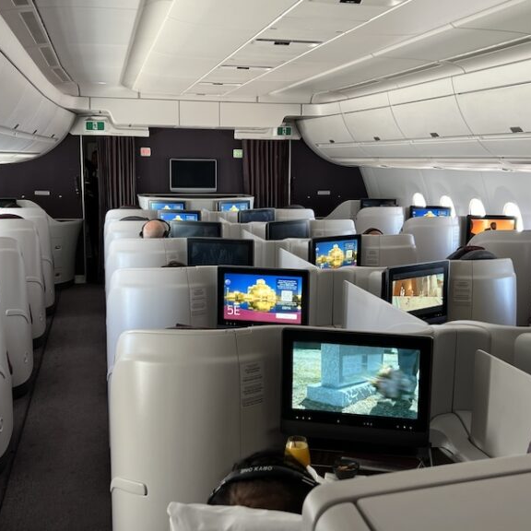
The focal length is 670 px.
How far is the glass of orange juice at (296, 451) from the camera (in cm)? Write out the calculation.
Endpoints: (302, 436), (302, 466)
Actual size: about 12.3 cm
Size in pixels = 466 - 436 = 30 px
Distance from the camera = focal length * actual size / size in pixels = 670 * 12.3 / 30 = 274.7 cm
